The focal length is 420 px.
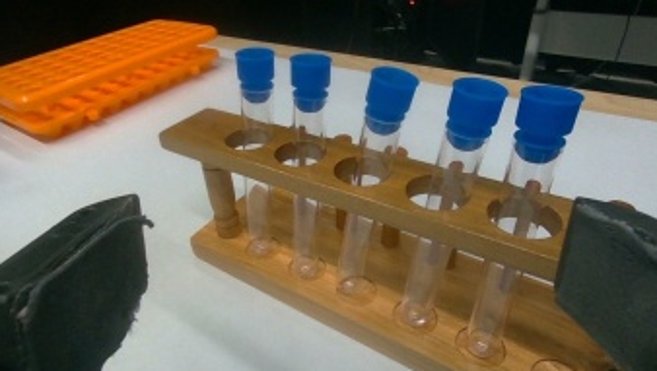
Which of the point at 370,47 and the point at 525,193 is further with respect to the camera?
the point at 370,47

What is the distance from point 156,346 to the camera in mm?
203

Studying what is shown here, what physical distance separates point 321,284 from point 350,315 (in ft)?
0.078

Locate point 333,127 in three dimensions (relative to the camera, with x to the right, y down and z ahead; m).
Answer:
(0.004, -0.052, 0.382)

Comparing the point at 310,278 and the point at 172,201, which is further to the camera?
the point at 172,201

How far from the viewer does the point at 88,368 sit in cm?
6.6

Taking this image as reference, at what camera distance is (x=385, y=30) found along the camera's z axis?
1.817 meters

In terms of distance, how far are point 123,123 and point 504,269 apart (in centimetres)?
38.6

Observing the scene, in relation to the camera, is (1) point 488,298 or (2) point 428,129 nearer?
(1) point 488,298

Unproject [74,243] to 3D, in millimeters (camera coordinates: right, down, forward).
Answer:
(-40, 9, 65)

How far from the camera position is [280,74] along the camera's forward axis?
49.9 centimetres

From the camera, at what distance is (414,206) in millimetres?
148

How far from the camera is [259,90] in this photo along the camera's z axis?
175 millimetres

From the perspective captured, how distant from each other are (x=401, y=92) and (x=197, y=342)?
0.154 m

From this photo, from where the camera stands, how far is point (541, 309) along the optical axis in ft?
0.637

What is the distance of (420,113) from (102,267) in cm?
35.9

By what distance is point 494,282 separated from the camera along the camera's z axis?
15.6 centimetres

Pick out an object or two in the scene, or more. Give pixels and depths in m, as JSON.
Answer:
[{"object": "wooden rack", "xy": [362, 210], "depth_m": 0.157}]
